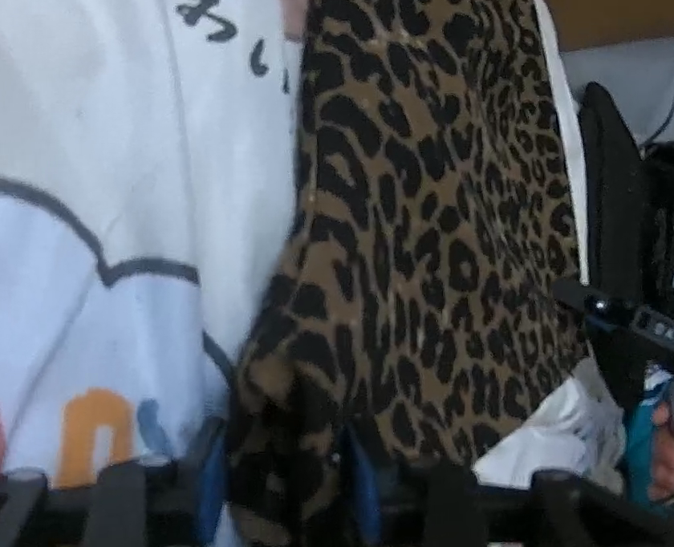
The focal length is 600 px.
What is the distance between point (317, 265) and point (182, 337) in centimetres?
5.0

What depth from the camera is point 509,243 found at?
33.2 cm

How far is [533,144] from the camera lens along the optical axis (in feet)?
1.257

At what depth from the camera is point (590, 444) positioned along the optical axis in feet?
1.498

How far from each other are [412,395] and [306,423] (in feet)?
0.271

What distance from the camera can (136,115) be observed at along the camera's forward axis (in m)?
0.139

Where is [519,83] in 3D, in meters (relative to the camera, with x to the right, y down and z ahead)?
(0.120, -0.124, 0.367)

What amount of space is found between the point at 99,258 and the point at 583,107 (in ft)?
1.776

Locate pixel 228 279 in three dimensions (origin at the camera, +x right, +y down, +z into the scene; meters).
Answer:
(-0.029, 0.002, 0.159)

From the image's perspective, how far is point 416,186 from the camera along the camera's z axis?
0.764ft

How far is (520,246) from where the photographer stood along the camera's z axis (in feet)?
1.151

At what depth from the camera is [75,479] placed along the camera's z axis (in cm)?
11.3

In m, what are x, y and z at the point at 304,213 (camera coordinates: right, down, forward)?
(-0.010, -0.018, 0.182)

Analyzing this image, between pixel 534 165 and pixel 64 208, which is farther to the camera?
pixel 534 165

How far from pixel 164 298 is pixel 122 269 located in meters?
0.013

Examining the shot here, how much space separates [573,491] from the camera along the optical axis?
0.287ft

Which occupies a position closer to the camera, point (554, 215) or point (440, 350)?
point (440, 350)

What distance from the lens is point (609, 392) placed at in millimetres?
521

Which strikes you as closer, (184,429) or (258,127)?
(184,429)

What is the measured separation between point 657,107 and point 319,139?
1.912ft

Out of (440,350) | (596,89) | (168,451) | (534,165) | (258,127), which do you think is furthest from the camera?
(596,89)

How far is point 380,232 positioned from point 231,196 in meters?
0.065

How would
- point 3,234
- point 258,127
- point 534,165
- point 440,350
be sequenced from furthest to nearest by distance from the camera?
point 534,165
point 440,350
point 258,127
point 3,234
